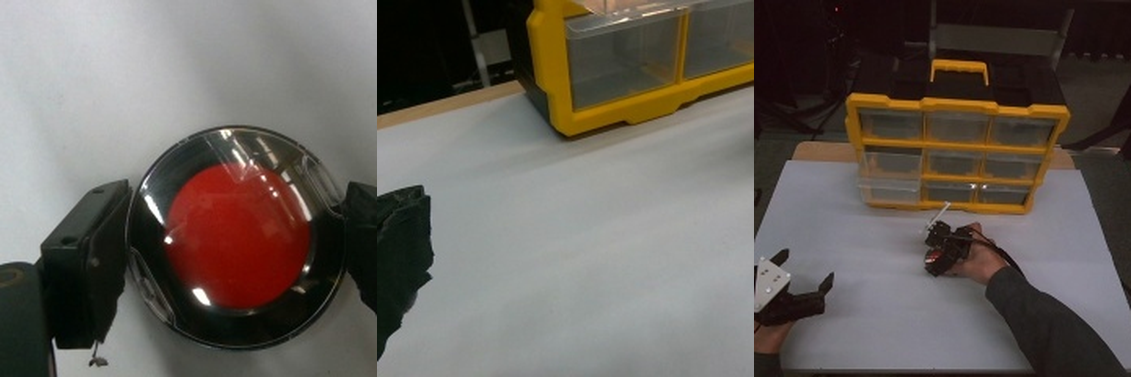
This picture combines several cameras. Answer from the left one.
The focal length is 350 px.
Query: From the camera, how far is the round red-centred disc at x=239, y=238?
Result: 82 mm
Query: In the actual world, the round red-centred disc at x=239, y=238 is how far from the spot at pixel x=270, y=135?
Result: 26 mm
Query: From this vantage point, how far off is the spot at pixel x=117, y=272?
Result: 83 mm
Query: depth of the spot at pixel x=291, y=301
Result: 81 mm
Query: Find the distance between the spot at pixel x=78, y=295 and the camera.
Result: 67 mm
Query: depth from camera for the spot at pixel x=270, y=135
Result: 84 mm
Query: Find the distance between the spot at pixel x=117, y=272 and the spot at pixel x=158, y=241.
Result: 12 mm
